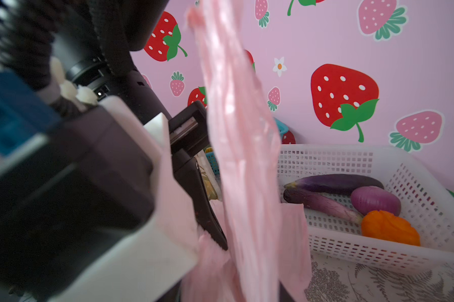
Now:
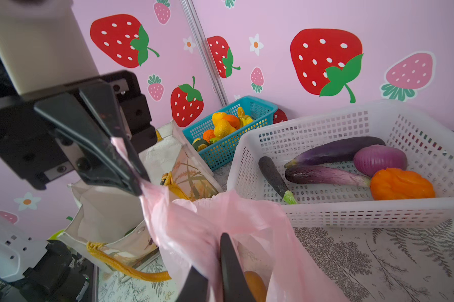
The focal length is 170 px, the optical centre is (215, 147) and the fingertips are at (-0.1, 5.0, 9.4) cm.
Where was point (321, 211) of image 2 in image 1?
[310, 235]
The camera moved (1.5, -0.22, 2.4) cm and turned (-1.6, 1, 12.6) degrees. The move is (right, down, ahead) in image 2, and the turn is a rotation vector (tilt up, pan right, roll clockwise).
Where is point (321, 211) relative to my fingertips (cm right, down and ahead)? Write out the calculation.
Match in image 1: (310, 235)
Lens distortion: small
With the camera's turn undone = (310, 235) rotated by (1.6, -1, -12.6) degrees = (321, 206)
Parallax in y = 206 − 211 = -5 px, too small to triangulate
Estimated depth ≈ 24.2 cm
Right of the camera ≈ 15.0 cm
Down from the camera ≈ 8.7 cm
From the fingertips = (right, down, depth) − fingertips = (15.0, 8.7, 24.2) − (-0.1, 5.0, 9.4) = (15.1, 3.7, 14.8) cm
Would closing now pinch that exact spot? no
